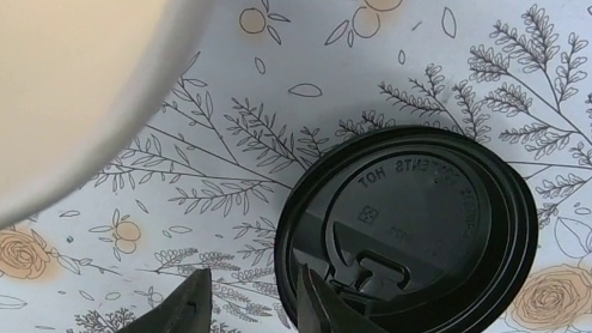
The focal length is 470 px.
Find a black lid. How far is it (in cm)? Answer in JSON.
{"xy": [410, 218], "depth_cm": 18.0}
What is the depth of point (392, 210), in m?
0.178
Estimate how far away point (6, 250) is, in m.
0.202
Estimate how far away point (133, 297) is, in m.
0.215
